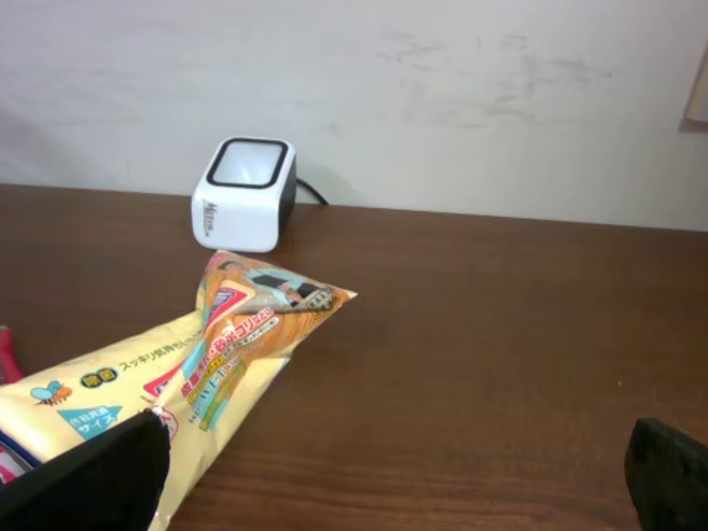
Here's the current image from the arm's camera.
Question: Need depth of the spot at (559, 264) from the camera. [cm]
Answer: Depth: 50.8 centimetres.

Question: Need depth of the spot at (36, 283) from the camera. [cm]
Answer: Depth: 45.9 centimetres.

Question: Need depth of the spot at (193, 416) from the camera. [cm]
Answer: Depth: 28.0 centimetres.

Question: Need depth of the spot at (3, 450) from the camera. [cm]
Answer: Depth: 26.1 centimetres.

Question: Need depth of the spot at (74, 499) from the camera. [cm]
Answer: Depth: 7.2 centimetres.

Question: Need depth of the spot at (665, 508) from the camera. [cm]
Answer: Depth: 7.8 centimetres.

